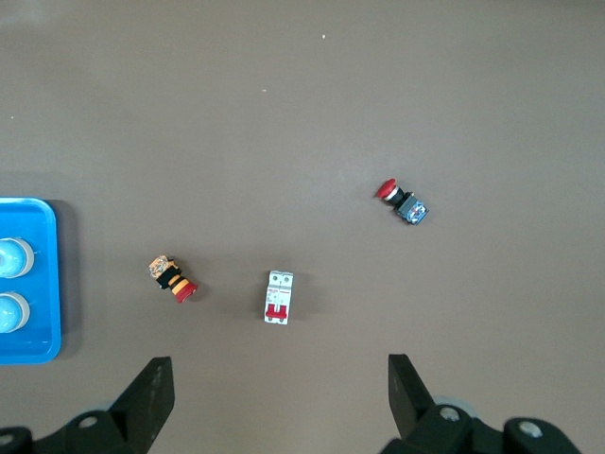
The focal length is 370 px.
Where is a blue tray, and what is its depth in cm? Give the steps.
Position in the image: (28, 219)
Endpoints: (30, 198), (30, 363)
Span in the image = 363 - 198 = 165 px
Physical span ≈ 26.0 cm
Distance = focal length × physical span / span in the image = 370 × 26.0 / 165 = 58.3 cm
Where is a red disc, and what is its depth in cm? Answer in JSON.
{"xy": [389, 184], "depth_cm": 56.7}
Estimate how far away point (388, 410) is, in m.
0.616
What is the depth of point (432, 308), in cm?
60.7
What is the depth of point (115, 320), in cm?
60.0
